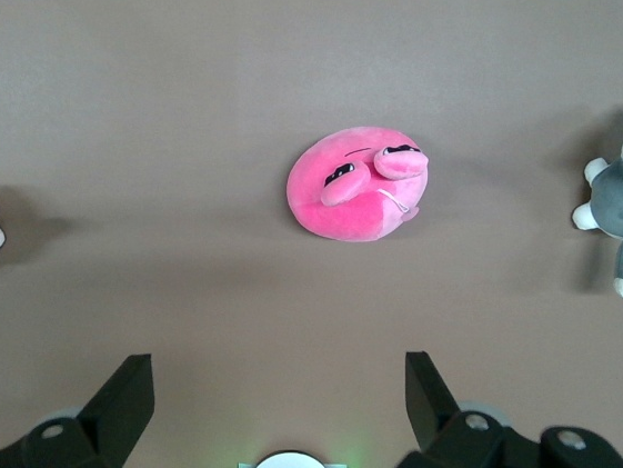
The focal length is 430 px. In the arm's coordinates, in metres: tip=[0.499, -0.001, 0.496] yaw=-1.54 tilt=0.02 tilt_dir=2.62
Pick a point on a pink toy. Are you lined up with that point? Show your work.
Pink toy: at (359, 186)
Spot straight below the gripper: (300, 205)
Gap right in the picture ~ 0.067 m
Gap up in the picture ~ 0.034 m
Picture right, in the arm's axes = (cos(yaw), sin(yaw)) = (cos(-1.54), sin(-1.54)) = (0.031, -1.000)
Picture up, in the arm's axes = (-sin(yaw), cos(yaw)) = (1.000, 0.031)
Move = gap right * picture right + gap up * picture up = 0.067 * (0.031, -1.000) + 0.034 * (1.000, 0.031) = (0.036, -0.066) m
New position = tip + move = (0.499, -0.001) + (0.036, -0.066) = (0.535, -0.067) m
Distance to move = sqrt(0.036**2 + (-0.066)**2) = 0.075 m
Lined up (within 0.02 m)? 0.075 >= 0.02, so no
